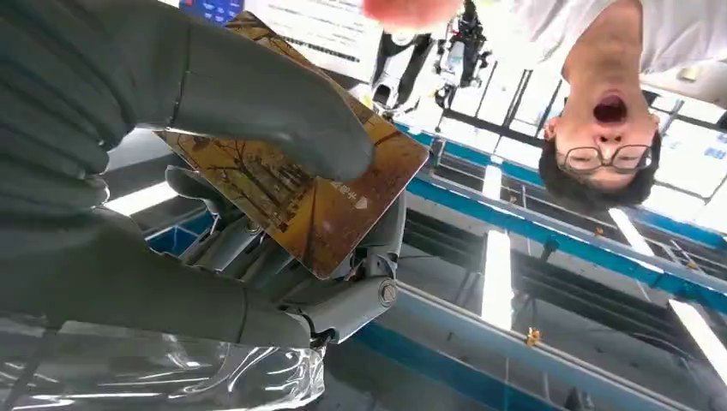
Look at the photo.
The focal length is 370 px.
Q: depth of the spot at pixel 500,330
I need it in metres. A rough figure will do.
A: Roughly 2.41m from the viewpoint.
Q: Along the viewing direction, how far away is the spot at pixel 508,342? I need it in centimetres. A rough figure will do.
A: 236cm from the camera.
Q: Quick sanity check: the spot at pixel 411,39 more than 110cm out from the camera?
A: yes
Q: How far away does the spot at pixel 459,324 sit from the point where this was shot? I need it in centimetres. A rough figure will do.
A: The camera is 244cm from the spot at pixel 459,324.
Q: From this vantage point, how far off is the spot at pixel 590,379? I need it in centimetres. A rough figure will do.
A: 224cm.
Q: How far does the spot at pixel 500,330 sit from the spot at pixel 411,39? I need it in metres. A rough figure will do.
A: About 1.85m, straight-line.
